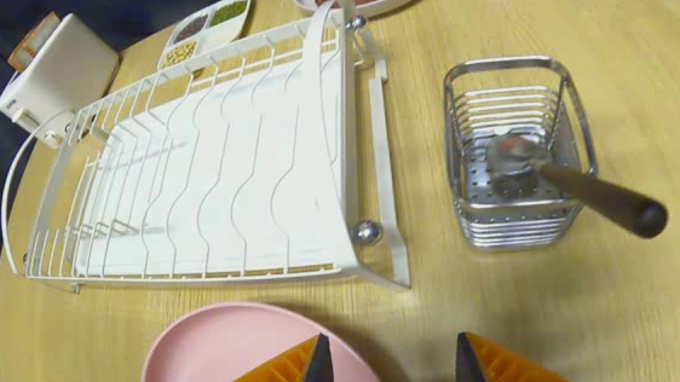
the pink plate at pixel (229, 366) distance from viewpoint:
256 millimeters
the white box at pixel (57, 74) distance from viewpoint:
459 millimeters
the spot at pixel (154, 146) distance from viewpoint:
417 millimeters
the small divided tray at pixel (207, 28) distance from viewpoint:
507 millimeters
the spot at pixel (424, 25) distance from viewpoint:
363 millimeters
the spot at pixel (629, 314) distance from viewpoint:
184 millimeters
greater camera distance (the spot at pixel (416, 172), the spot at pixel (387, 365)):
the spot at pixel (416, 172)
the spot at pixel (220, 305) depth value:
255 millimeters
